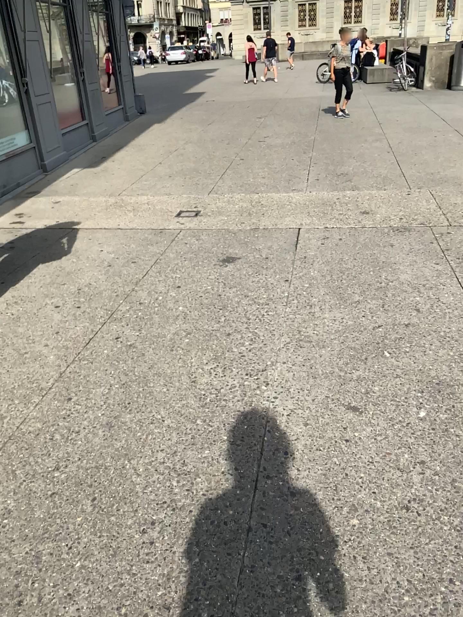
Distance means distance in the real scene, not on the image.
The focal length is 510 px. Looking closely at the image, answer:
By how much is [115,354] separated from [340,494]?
1.45m

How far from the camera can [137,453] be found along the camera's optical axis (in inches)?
83.3

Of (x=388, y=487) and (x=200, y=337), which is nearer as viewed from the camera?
(x=388, y=487)

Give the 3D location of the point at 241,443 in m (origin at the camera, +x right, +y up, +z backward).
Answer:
(0.04, -0.59, -2.14)

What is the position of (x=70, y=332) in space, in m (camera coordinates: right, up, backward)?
(-0.96, -0.18, -3.08)

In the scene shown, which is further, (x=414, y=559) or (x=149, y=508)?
(x=149, y=508)

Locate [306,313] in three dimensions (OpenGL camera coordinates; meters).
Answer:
(0.46, -0.07, -3.13)

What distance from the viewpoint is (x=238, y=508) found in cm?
184

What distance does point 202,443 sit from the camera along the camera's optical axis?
2.15 metres

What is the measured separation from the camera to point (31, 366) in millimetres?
2764

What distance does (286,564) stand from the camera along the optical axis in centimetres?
163

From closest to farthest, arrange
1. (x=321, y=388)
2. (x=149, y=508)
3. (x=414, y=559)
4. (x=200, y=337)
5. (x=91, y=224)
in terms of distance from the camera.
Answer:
(x=414, y=559) → (x=149, y=508) → (x=321, y=388) → (x=200, y=337) → (x=91, y=224)

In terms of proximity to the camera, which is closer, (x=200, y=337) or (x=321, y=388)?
(x=321, y=388)

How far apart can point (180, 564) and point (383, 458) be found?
88 cm

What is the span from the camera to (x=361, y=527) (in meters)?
1.74

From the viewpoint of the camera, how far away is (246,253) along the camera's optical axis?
4.10 meters

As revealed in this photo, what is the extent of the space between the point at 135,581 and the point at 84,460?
24.0 inches

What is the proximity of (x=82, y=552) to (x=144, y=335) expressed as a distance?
4.71ft

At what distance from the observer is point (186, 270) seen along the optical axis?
3852mm

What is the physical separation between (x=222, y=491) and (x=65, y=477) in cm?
62

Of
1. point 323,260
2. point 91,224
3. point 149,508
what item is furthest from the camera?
point 91,224

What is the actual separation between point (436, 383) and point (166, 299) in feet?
5.78

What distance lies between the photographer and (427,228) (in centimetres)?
432
